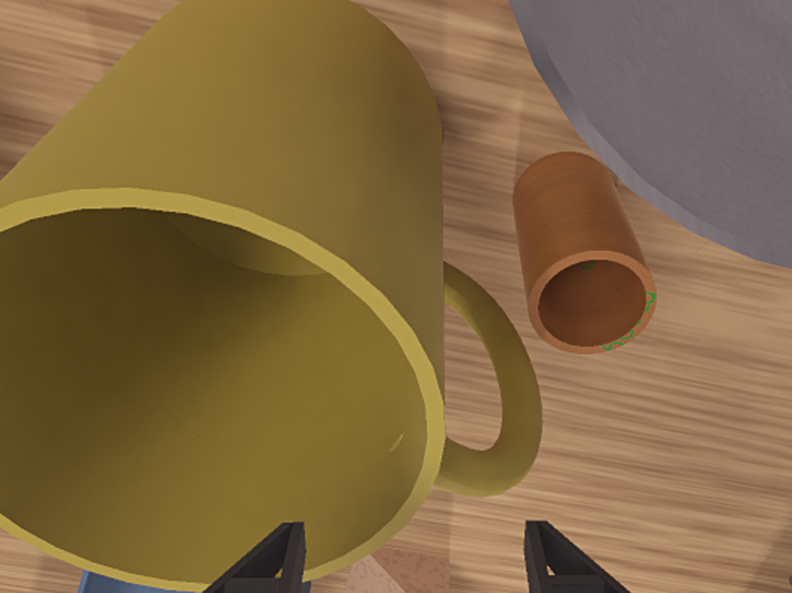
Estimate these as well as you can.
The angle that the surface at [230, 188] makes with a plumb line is 0 deg.
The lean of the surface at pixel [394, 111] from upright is 0 deg.
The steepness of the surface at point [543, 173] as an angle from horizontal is 89 deg.
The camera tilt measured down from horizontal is 55 deg.
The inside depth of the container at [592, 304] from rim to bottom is 50 mm.
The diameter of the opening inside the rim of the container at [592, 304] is 26 mm.
